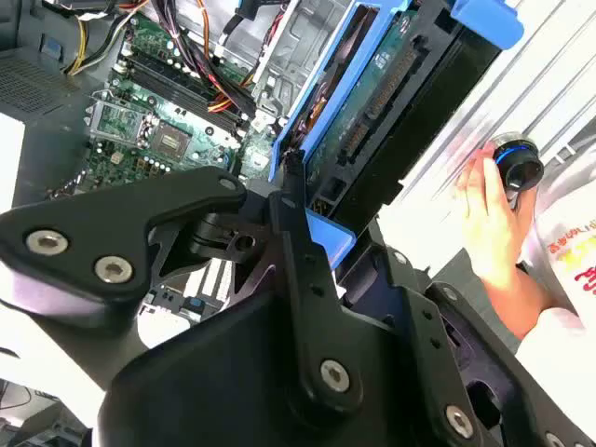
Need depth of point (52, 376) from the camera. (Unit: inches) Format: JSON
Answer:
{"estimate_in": 2.5}
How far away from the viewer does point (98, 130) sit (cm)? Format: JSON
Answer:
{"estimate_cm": 43.8}
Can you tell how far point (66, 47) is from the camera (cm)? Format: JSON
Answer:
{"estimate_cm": 41.7}
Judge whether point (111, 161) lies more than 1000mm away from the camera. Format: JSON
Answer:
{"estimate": false}
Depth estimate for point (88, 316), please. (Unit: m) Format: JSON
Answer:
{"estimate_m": 0.063}
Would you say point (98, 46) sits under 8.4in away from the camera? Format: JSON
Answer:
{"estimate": false}
